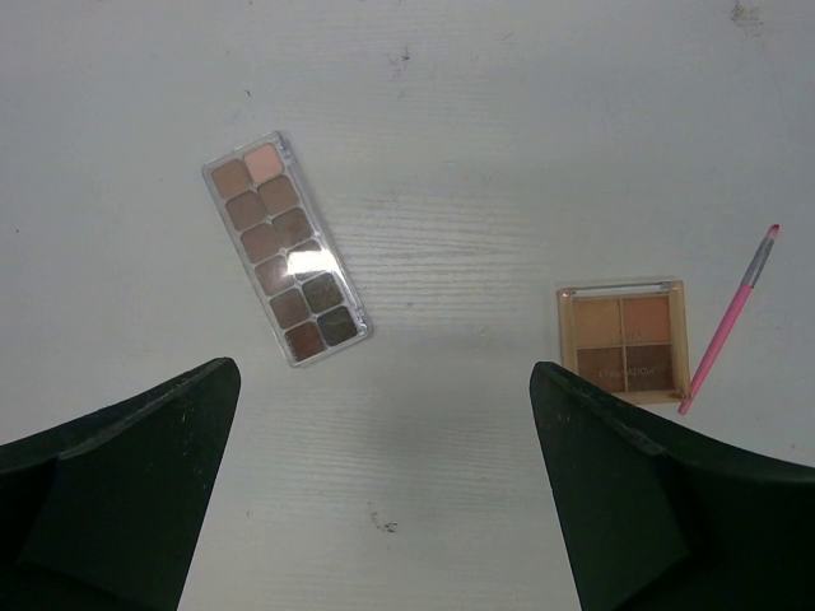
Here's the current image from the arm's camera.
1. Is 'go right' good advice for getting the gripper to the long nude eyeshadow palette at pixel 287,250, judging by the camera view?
No.
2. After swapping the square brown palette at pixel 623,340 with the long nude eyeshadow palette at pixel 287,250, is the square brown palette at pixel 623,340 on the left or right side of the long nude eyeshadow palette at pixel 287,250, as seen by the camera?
Left.
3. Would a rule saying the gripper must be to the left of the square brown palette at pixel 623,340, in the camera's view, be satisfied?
Yes.
